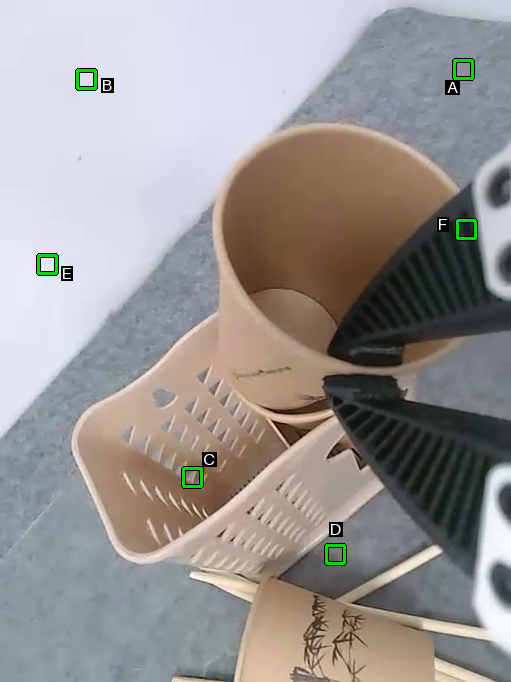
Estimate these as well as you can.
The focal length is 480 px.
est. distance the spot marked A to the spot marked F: 51 centimetres
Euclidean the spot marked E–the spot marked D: 30 centimetres
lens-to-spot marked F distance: 8 centimetres
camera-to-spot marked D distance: 30 centimetres
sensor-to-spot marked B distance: 35 centimetres
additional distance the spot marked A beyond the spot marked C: 19 centimetres
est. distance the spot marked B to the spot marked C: 29 centimetres
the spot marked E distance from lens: 39 centimetres
